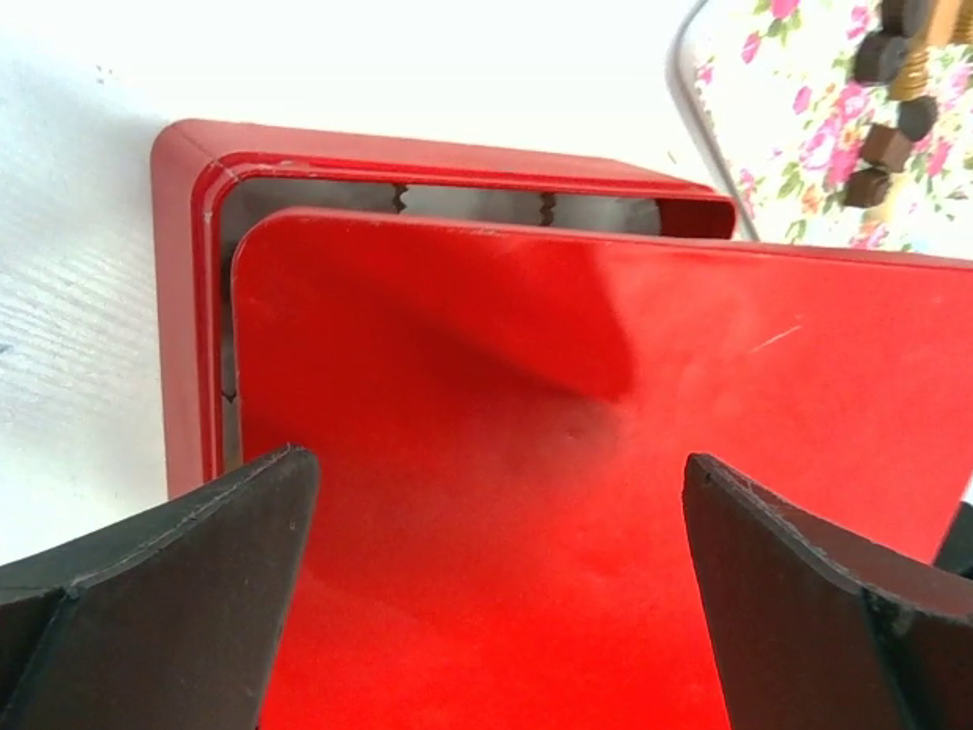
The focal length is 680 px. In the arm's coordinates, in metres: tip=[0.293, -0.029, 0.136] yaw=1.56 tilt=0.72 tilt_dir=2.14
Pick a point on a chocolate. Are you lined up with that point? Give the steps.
Chocolate: at (883, 51)
Going straight down, the gripper lands at: (471, 442)
Error right in the picture ≈ 0.318 m
Error up in the picture ≈ 0.067 m
Picture right, in the arm's axes = (cos(yaw), sin(yaw)) = (cos(1.56), sin(1.56)) = (0.011, 1.000)
Picture up, in the arm's axes = (-sin(yaw), cos(yaw)) = (-1.000, 0.011)
Move = error right × picture right + error up × picture up = 0.318 × (0.011, 1.000) + 0.067 × (-1.000, 0.011) = (-0.064, 0.319) m
Target = tip + move = (0.293, -0.029) + (-0.064, 0.319) = (0.229, 0.290) m
Length of the move = √((-0.064)² + 0.319²) = 0.325 m
Lined up (within 0.02 m)? 0.325 ≥ 0.02, so no
